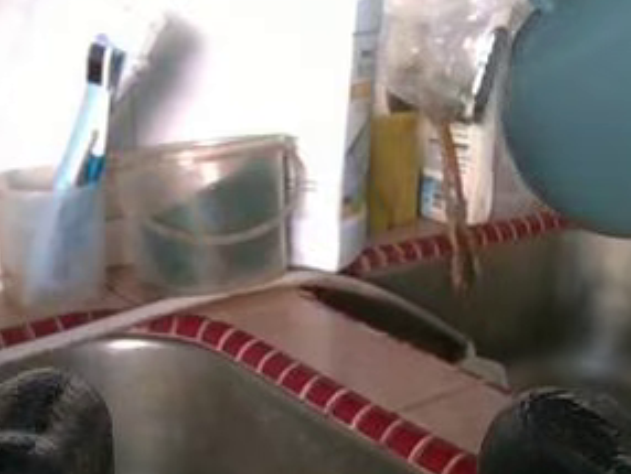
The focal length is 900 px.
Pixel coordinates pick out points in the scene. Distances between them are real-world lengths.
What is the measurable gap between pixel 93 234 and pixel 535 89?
0.331 meters

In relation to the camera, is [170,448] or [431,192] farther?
[431,192]

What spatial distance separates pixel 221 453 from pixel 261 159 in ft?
0.595

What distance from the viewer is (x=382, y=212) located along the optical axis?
748 millimetres

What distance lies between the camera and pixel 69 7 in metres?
0.569

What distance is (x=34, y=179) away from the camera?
54.7cm

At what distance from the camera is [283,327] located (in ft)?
1.782

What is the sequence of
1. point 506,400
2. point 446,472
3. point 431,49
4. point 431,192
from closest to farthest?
point 446,472 < point 506,400 < point 431,49 < point 431,192

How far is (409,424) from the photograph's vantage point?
43.0cm

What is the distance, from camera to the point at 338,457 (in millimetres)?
449

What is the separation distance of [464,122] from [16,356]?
1.323 feet

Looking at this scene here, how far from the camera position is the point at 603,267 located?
0.842 meters

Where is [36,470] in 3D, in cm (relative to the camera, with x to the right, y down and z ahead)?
(-2.4, 2.0, 7.3)

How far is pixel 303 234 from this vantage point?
630 millimetres

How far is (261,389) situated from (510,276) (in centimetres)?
36.3

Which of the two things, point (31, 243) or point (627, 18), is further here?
point (31, 243)

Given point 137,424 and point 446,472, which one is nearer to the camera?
point 446,472

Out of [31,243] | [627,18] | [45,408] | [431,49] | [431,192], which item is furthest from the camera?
[431,192]

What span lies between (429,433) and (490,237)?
37.8 centimetres

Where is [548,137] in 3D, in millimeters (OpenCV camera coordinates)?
(68, -29, 278)

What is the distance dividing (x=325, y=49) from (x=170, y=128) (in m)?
0.125

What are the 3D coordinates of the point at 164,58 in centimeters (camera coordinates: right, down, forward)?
(-10.5, -12.1, 62.2)

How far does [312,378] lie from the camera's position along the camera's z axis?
18.89 inches
